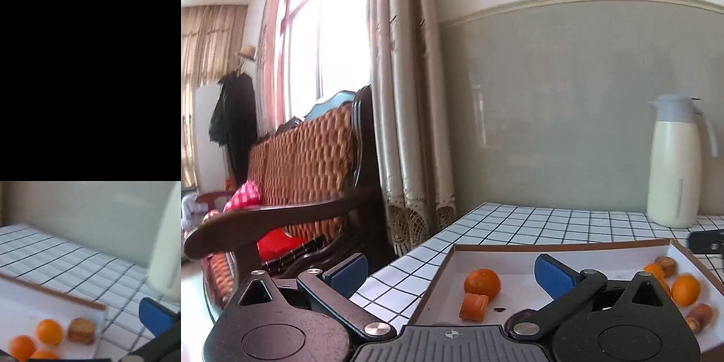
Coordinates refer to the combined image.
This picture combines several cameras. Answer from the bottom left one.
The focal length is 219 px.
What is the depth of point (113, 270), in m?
0.468
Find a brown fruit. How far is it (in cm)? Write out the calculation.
Position in the image: (81, 330)
Edge pixels: (67, 328), (95, 333)
Size in pixels = sqrt((95 - 67)^2 + (333 - 328)^2) = 28 px
Actual size ≈ 3.5 cm
Distance from the camera = focal length * actual size / size in pixels = 219 * 3.5 / 28 = 27.4 cm
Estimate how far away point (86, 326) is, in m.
0.257
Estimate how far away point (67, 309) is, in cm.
28.6
